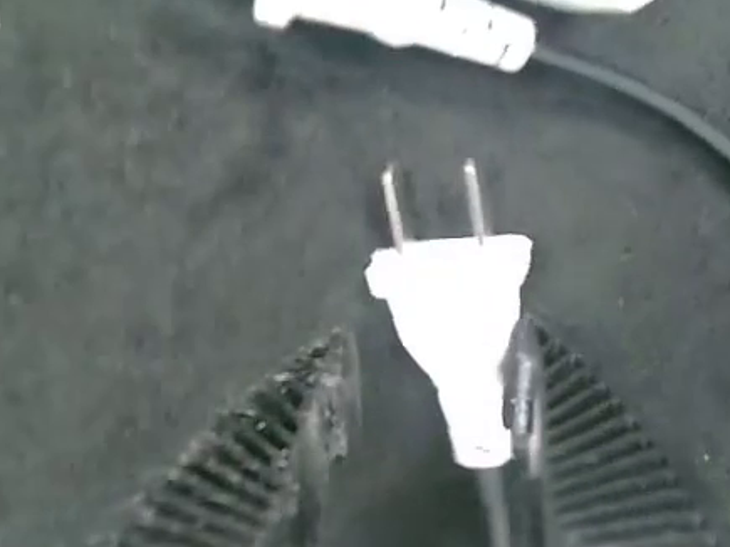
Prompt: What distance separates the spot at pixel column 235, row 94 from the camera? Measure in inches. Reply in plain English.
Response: Looking through the camera, the spot at pixel column 235, row 94 is about 4.5 inches away.

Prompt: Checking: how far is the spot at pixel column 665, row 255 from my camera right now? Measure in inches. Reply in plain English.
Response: Seen from the camera, the spot at pixel column 665, row 255 lies at a depth of 5.2 inches.

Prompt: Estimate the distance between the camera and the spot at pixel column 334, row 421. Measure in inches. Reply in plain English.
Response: In this image, the depth of the spot at pixel column 334, row 421 is roughly 4.6 inches.

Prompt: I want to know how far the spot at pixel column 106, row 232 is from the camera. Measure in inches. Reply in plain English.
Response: The spot at pixel column 106, row 232 lies at roughly 4.7 inches from the camera.

